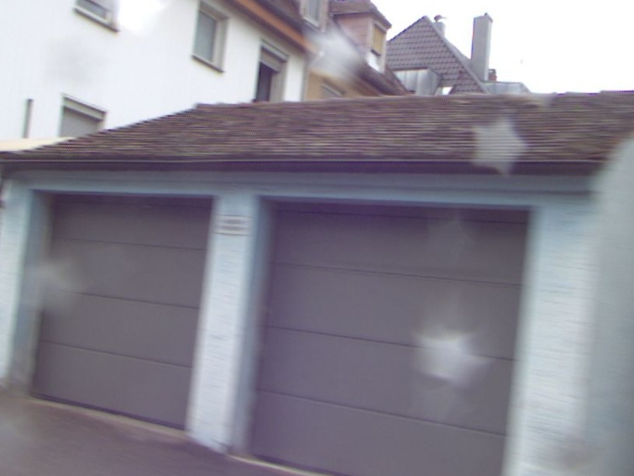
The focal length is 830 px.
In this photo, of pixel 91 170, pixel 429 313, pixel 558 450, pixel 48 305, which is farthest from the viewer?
pixel 48 305

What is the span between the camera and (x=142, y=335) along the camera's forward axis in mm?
7861

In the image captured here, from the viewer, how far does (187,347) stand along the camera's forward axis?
755cm

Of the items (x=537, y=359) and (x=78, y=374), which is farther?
(x=78, y=374)

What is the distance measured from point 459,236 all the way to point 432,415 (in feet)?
4.38

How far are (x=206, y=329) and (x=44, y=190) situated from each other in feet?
8.13

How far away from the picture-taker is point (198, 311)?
7553 mm

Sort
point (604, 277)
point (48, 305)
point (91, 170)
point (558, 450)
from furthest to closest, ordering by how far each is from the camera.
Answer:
point (48, 305)
point (91, 170)
point (604, 277)
point (558, 450)

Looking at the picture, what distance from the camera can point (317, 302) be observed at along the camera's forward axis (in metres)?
6.96

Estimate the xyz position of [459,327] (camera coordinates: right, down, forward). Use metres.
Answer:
(1.09, 0.66, 6.34)

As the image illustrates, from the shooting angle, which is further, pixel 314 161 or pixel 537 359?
pixel 314 161

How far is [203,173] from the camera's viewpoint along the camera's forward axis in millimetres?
7127

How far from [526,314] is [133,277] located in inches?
151

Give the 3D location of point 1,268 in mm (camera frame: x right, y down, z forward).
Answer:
(-3280, 309, 8528)

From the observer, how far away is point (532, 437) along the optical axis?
563 cm

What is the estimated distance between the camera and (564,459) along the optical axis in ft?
18.1

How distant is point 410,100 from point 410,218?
3345 millimetres

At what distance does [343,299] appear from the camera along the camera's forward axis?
6855 mm

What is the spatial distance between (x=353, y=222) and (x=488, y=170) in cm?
146

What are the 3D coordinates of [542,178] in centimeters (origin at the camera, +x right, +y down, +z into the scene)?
(156, -39, 581)

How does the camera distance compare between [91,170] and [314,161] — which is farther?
[91,170]

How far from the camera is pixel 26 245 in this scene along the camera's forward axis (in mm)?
8448

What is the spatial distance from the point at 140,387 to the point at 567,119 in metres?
4.57
